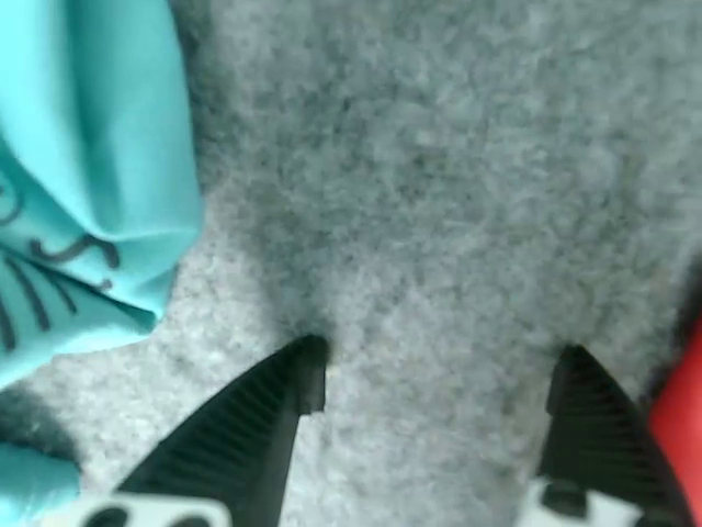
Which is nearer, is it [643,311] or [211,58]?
[211,58]

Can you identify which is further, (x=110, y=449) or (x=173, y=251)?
(x=110, y=449)

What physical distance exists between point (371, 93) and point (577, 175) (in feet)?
0.14

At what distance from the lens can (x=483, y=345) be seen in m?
0.12

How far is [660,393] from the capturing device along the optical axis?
0.13 m

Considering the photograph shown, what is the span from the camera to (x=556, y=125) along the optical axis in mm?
92

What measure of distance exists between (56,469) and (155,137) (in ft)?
0.35

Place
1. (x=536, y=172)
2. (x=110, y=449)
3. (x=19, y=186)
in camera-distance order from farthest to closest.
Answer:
1. (x=110, y=449)
2. (x=536, y=172)
3. (x=19, y=186)

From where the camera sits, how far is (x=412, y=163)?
0.315ft

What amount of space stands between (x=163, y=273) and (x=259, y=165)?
2.9 cm

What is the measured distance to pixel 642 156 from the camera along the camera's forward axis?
0.10 m

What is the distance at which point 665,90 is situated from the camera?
0.291ft

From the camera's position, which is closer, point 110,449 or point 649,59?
point 649,59

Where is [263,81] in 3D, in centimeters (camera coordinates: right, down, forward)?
(-1.3, -3.1, 8.7)

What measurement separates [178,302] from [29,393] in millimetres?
49

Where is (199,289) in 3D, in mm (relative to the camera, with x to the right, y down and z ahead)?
(-32, 7, 112)

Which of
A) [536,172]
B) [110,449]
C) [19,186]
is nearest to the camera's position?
[19,186]

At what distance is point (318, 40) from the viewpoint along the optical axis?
0.08 meters

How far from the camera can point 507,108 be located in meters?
0.09

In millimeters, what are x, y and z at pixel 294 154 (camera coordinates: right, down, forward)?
(-9, -20, 95)

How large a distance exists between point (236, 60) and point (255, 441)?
6.7cm

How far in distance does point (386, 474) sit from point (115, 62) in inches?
5.17

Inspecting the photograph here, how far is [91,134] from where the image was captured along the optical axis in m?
0.07
